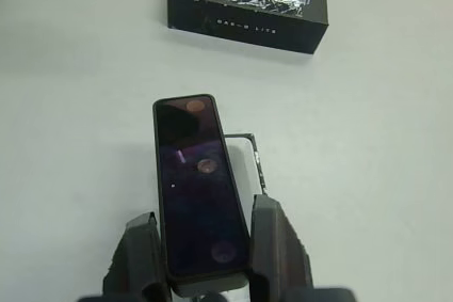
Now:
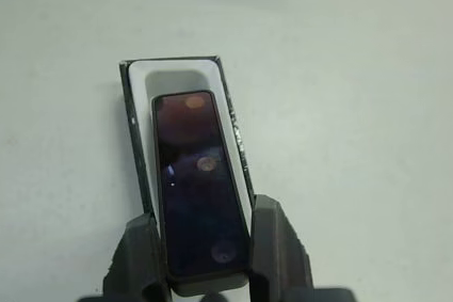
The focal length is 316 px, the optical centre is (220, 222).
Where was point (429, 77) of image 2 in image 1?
[434, 146]
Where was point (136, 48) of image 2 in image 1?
hidden
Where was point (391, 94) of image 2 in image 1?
[400, 161]
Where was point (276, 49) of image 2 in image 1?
[299, 121]
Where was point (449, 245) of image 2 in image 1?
[452, 301]
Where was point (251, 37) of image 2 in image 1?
[277, 111]
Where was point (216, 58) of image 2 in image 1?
[250, 135]
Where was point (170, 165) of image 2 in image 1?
moved
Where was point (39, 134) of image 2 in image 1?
[99, 193]
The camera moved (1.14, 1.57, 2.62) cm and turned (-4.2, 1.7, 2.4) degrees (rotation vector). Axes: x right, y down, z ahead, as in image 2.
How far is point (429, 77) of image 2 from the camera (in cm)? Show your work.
Match in image 1: (434, 146)
Lens distortion: small
Corrected for the turn = (434, 146) rotated by (4.2, -1.7, -2.4) degrees = (421, 114)
Parallax in y = 114 - 77 = 37 px
Pixels from centre = 114 - 222 = -108 px
Depth = (focal length × move down - pixels from centre × move ahead) / parallax = (316 × 1.57 - (-108) × 2.62) / 37 = (496.12 - (-282.96)) / 37 = 779.08 / 37 = 21.1 cm
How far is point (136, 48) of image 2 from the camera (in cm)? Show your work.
Match in image 1: hidden, so can't triangulate
Estimated depth ≈ 17.6 cm
